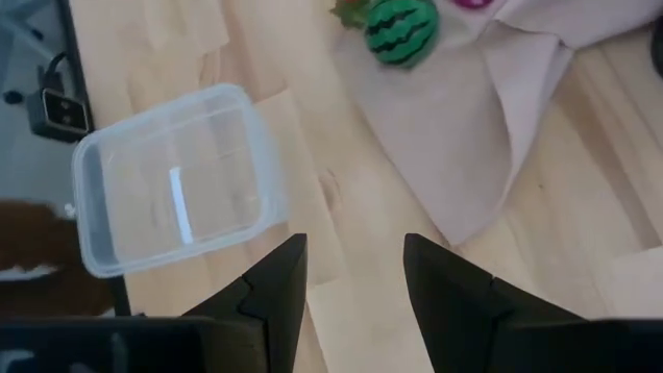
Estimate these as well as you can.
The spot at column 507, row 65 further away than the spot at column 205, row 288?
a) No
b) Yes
a
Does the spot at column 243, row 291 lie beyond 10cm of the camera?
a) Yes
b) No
b
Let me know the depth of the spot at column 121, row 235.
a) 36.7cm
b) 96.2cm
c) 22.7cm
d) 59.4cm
a
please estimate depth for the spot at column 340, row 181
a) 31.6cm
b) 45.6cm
a
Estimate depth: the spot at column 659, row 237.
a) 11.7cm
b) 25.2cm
b
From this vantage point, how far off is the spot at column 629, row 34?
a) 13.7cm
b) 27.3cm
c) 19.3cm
b
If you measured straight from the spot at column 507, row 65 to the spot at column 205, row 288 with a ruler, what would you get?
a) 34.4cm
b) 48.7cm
a
